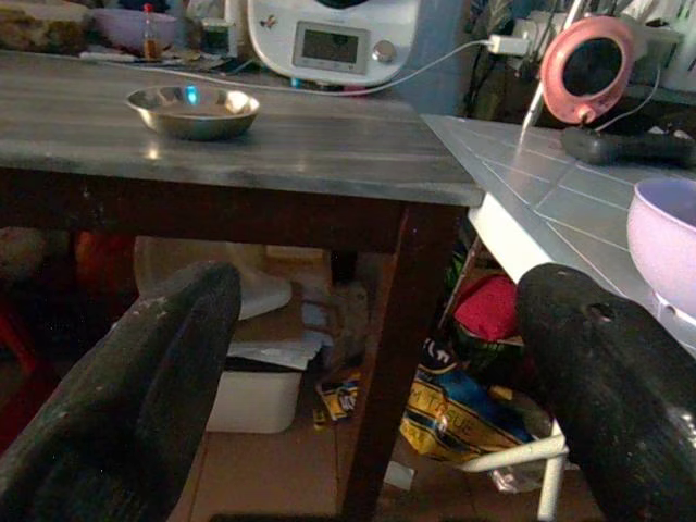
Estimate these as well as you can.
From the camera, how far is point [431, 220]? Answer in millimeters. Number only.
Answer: 448
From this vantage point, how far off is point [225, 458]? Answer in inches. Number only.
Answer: 35.0
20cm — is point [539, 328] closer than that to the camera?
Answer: Yes.
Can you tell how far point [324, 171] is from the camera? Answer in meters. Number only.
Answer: 0.413
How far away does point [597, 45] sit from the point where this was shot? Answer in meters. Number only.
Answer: 0.643
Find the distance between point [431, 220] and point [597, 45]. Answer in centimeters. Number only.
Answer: 43.8
